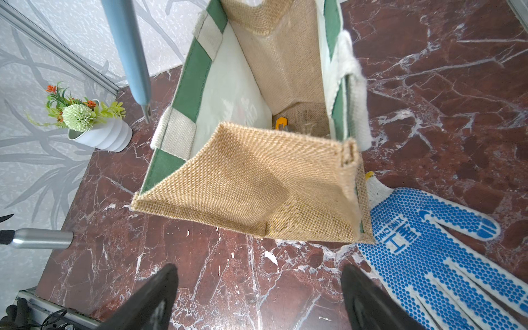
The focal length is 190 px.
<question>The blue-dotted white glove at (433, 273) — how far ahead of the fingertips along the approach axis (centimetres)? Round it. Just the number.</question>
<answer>9</answer>
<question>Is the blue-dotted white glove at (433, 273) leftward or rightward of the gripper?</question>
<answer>right</answer>
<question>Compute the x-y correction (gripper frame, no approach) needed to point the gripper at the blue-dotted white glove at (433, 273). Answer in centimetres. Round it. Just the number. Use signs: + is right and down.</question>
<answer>(22, 12)</answer>
